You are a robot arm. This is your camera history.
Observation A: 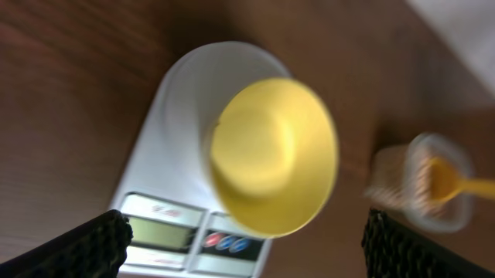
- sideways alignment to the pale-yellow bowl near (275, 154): Right 2.6 cm.
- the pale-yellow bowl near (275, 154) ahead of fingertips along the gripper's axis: 13.5 cm.
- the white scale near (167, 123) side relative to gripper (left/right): Left.
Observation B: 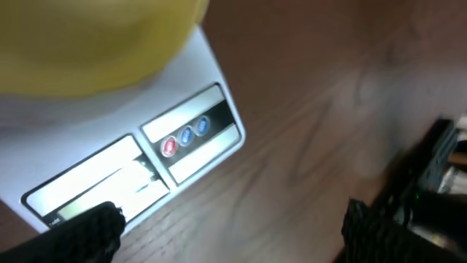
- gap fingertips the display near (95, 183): 10.2 cm.
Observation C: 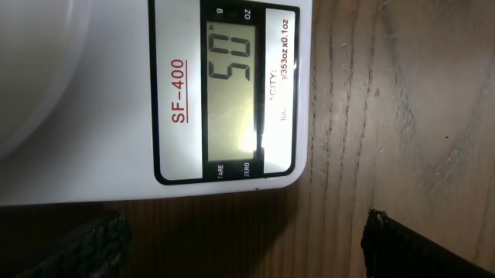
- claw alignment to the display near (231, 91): Left 0.6 cm, then up 4.6 cm.
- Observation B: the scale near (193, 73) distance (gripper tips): 11.2 cm.
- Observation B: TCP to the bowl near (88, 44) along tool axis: 5.2 cm.
